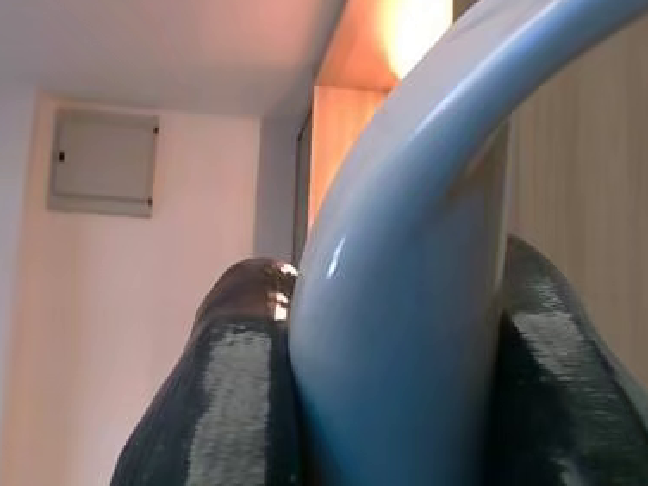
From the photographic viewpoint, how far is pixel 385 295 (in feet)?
0.20

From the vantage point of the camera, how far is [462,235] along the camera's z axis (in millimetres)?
62

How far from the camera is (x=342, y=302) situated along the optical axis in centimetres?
6.3

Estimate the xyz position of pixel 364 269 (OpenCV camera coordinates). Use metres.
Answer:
(0.003, 0.002, 0.062)

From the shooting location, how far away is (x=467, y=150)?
60 millimetres

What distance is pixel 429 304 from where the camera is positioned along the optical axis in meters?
0.06

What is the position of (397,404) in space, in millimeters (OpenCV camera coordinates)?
(7, 15, 64)

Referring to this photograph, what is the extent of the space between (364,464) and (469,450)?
10 millimetres

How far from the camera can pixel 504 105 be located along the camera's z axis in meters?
0.06

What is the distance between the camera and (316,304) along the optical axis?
64 millimetres

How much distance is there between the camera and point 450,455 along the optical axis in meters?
0.07

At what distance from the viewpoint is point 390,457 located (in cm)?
6.6

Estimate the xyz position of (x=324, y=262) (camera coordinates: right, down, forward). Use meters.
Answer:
(0.000, 0.002, 0.064)
